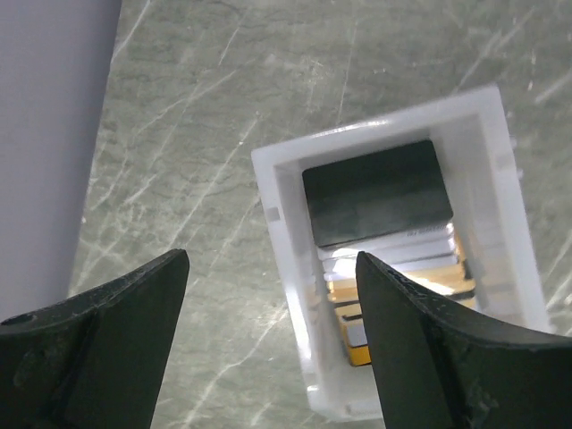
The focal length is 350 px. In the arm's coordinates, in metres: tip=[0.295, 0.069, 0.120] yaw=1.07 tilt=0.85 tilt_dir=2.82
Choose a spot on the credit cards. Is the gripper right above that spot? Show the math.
Credit cards: at (376, 192)
Spot straight below the gripper: (306, 247)
Gap right in the picture ≈ 0.039 m
Gap up in the picture ≈ 0.031 m
Picture right, in the arm's axes = (cos(yaw), sin(yaw)) = (cos(1.07), sin(1.07)) = (0.480, 0.877)
Picture up, in the arm's axes = (-sin(yaw), cos(yaw)) = (-0.877, 0.480)
Move = gap right * picture right + gap up * picture up = 0.039 * (0.480, 0.877) + 0.031 * (-0.877, 0.480) = (-0.008, 0.049) m
New position = tip + move = (0.295, 0.069) + (-0.008, 0.049) = (0.287, 0.118) m
Distance to move = sqrt((-0.008)^2 + 0.049^2) = 0.050 m
Lined up (within 0.02 m)? 0.050 >= 0.02, so no
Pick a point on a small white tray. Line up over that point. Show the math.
Small white tray: at (286, 268)
Spot straight below the gripper: (306, 247)
Gap right in the picture ≈ -0.009 m
Gap up in the picture ≈ -0.009 m
Picture right, in the arm's axes = (cos(yaw), sin(yaw)) = (cos(1.07), sin(1.07)) = (0.480, 0.877)
Picture up, in the arm's axes = (-sin(yaw), cos(yaw)) = (-0.877, 0.480)
Move = gap right * picture right + gap up * picture up = -0.009 * (0.480, 0.877) + (-0.009) * (-0.877, 0.480) = (0.004, -0.012) m
New position = tip + move = (0.295, 0.069) + (0.004, -0.012) = (0.299, 0.057) m
Distance to move = sqrt(0.004^2 + (-0.012)^2) = 0.013 m
Already lined up (within 0.02 m)? 0.013 < 0.02, so yes
